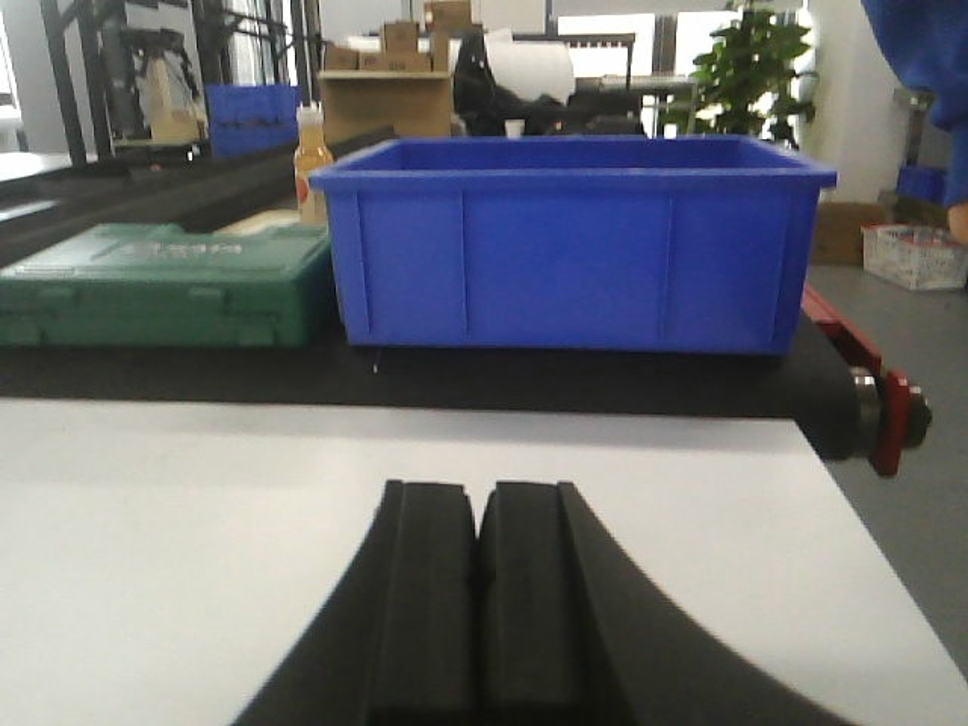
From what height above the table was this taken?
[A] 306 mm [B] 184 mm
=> [A] 306 mm
